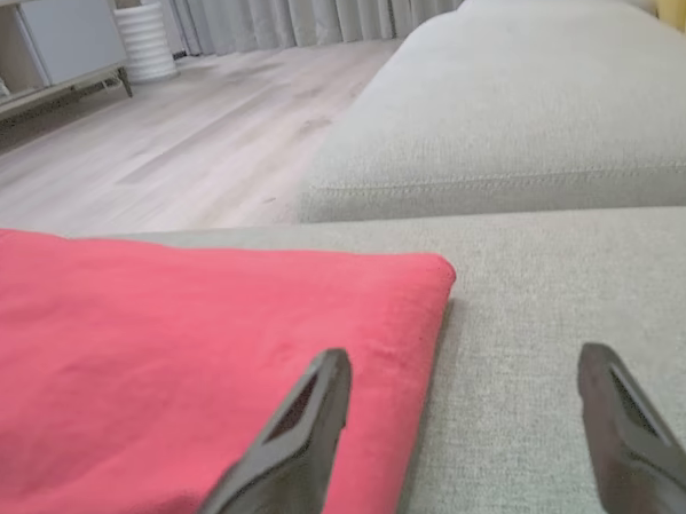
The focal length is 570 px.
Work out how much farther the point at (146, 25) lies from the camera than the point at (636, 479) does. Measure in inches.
122.3 in
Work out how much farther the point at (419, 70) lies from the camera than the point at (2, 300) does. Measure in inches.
22.9 in
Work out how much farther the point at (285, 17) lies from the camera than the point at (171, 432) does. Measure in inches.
138.5 in
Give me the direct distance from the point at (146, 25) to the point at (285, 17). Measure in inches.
33.9 in
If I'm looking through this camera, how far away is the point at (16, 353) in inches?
8.0 in
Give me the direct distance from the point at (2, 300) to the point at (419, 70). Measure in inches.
27.0 in
